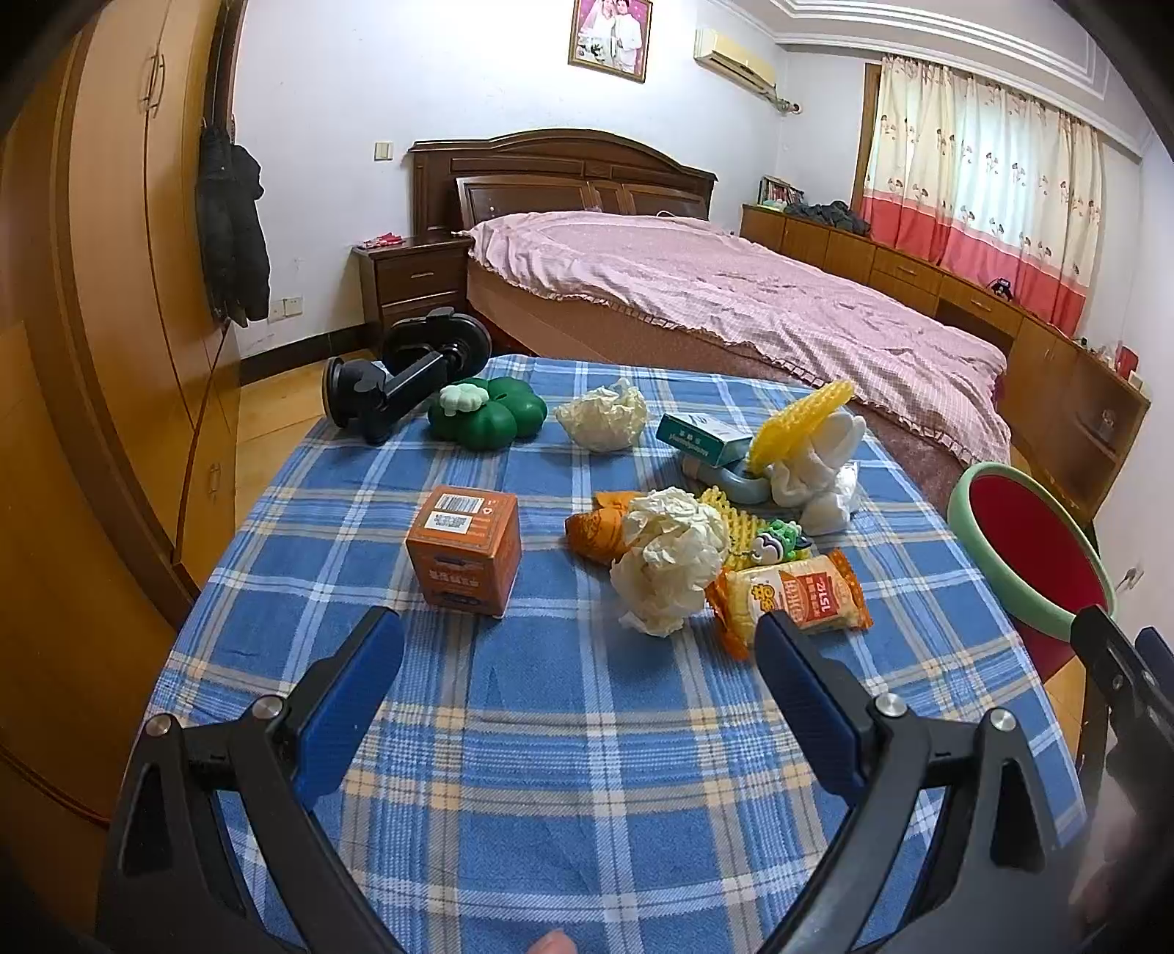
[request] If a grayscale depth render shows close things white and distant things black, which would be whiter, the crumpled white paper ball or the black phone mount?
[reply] The crumpled white paper ball
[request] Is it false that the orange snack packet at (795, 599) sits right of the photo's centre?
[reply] No
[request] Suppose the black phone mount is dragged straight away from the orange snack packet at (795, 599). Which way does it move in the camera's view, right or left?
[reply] Left
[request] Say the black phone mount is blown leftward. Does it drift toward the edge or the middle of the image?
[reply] The edge
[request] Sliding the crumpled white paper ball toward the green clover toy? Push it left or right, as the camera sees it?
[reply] Left
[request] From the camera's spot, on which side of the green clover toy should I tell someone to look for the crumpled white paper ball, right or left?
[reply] Right
